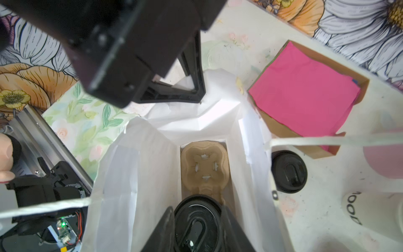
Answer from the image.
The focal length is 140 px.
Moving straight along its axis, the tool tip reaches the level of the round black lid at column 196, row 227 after 6.0 cm.
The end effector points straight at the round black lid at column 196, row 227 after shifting 0.3 cm left and 11.4 cm down.
